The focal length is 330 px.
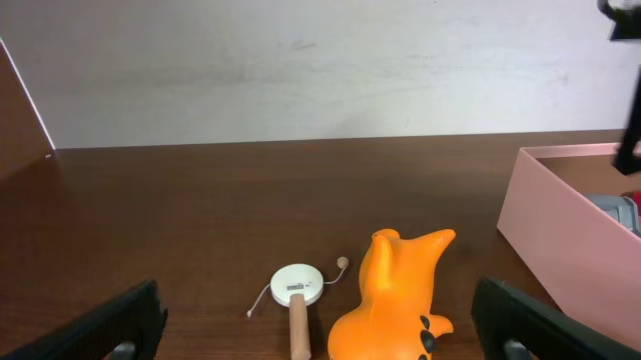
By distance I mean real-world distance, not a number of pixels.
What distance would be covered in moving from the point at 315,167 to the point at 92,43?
1.448 feet

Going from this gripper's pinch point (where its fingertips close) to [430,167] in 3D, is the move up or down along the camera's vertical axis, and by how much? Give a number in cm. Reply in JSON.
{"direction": "up", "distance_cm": 5.5}

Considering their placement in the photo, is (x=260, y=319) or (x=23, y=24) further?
(x=23, y=24)

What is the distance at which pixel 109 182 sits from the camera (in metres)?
0.519

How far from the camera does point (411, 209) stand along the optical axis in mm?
417

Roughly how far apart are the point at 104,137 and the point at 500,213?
70.0 centimetres

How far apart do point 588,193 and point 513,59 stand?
0.967 ft

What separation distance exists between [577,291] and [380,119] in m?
0.416

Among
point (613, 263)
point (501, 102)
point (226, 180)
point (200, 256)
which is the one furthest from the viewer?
point (501, 102)

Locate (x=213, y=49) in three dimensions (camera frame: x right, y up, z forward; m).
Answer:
(-0.183, 0.225, 0.552)

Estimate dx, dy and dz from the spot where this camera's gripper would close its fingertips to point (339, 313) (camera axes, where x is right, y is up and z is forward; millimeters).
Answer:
(17, -84, 192)

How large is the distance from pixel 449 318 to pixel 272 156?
15.34 inches

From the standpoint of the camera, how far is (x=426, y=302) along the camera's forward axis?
23.8 centimetres

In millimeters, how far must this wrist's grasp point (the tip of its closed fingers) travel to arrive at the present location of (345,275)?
240

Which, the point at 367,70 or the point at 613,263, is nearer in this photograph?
the point at 613,263

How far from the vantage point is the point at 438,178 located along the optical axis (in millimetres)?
480

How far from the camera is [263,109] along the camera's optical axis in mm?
602

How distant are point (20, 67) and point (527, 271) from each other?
83.8cm

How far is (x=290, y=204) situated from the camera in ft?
1.442

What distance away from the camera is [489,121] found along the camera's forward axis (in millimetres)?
601

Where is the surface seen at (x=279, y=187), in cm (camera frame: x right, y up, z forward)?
(-6.1, -0.9, 48.0)

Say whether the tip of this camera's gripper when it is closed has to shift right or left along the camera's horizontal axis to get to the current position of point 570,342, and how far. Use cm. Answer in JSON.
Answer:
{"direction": "right", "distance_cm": 4.8}

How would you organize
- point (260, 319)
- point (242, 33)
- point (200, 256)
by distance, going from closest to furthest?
point (260, 319)
point (200, 256)
point (242, 33)

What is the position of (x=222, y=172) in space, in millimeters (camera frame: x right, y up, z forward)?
(-161, 14, 530)

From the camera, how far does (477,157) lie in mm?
531

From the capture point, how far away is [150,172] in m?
0.543

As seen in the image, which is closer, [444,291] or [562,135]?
[444,291]
